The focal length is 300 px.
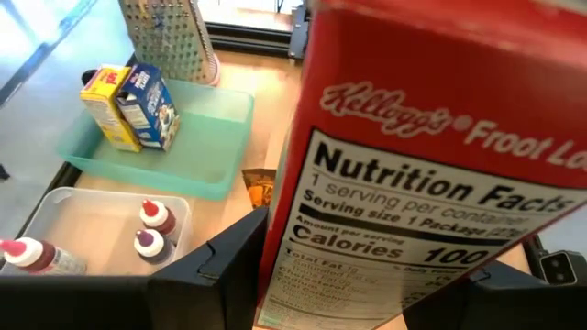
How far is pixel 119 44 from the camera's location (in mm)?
1942

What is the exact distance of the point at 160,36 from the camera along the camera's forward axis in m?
0.500

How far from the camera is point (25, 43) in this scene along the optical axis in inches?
73.61

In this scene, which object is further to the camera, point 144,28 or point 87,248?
point 144,28

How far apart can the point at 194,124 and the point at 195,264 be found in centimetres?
51.4

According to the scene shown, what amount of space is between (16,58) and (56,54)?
212mm

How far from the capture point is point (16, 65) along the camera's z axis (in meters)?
1.762

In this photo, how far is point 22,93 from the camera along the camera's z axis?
164.8cm

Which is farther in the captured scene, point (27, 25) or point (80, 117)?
point (27, 25)

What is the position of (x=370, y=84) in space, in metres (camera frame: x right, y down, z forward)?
(0.008, -0.009, 0.032)

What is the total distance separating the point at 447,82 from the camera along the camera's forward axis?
30 millimetres

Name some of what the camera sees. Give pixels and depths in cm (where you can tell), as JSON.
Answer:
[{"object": "clear bin", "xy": [64, 206]}, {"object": "box grater", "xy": [166, 38], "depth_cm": 50.6}, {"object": "green tray", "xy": [221, 156], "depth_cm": 50.9}]

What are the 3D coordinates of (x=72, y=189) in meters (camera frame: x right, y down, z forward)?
(-0.296, 0.028, 0.389)

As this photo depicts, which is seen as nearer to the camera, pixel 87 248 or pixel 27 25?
pixel 87 248

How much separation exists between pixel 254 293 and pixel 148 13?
1.720 ft

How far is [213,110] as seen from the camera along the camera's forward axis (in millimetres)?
541

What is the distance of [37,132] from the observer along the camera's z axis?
4.950ft

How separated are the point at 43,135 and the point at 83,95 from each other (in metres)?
1.494
